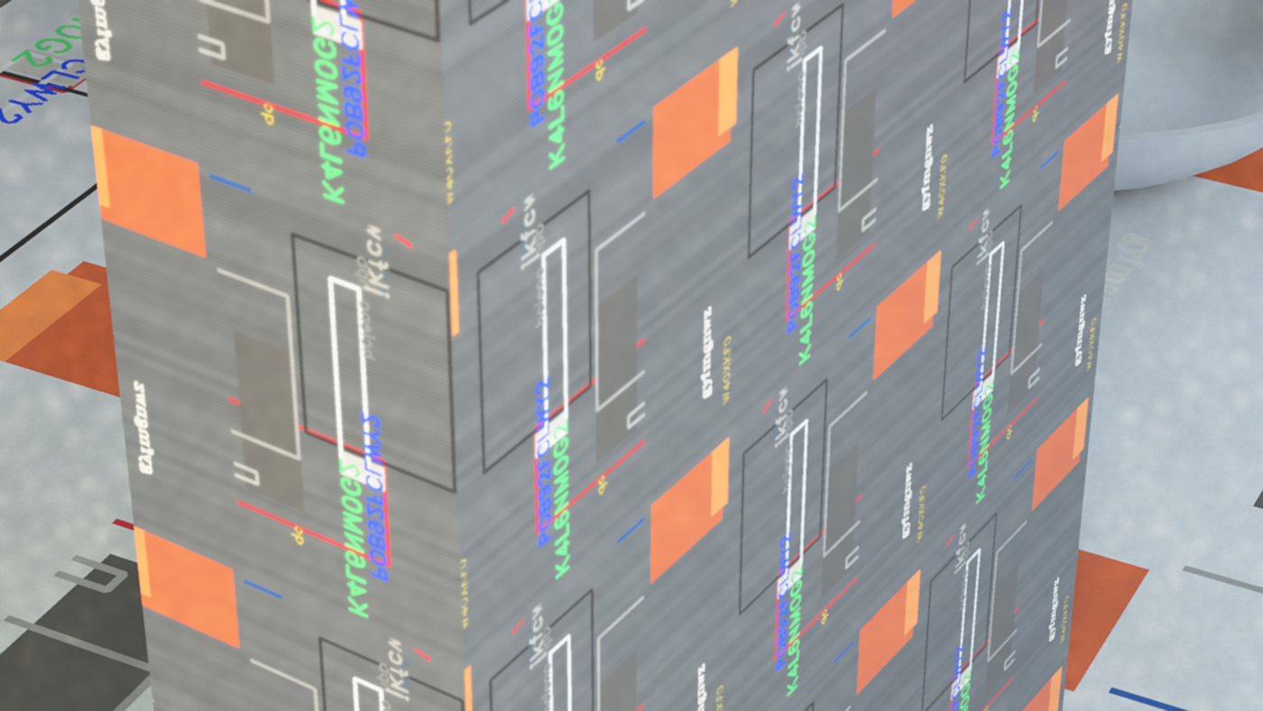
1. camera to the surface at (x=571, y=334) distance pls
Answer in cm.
38.2 centimetres
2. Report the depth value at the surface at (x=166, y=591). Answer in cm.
41.3 centimetres
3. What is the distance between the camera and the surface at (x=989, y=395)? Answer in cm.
50.6 centimetres
